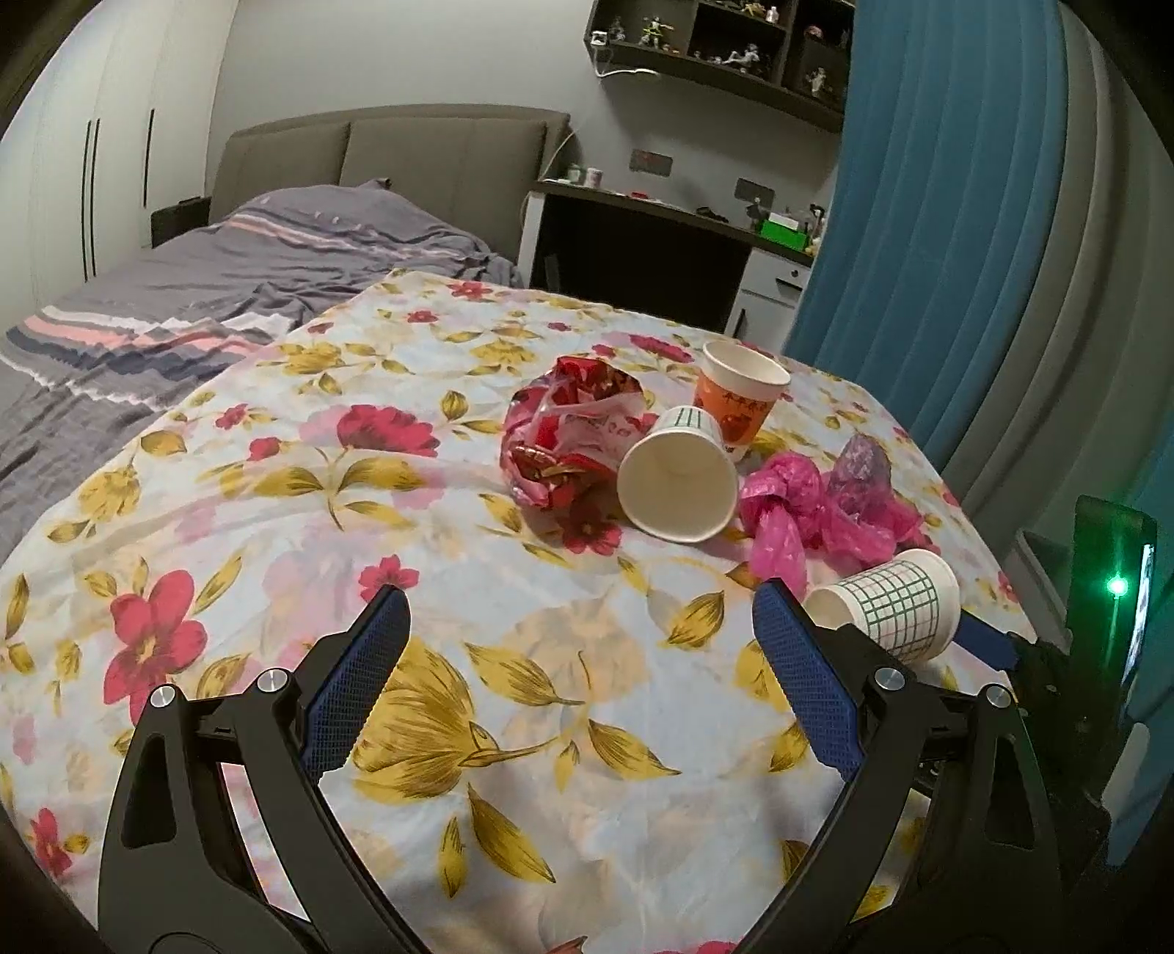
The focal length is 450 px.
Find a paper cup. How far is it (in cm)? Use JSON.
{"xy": [679, 478], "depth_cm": 24.5}
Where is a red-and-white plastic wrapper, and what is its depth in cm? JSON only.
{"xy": [577, 419], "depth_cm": 24.5}
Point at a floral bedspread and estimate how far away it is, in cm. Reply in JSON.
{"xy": [580, 753], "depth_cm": 15.1}
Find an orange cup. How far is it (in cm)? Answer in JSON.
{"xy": [739, 382], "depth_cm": 29.6}
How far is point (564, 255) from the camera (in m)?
1.598
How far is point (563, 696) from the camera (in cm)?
17.1
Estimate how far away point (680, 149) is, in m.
1.495
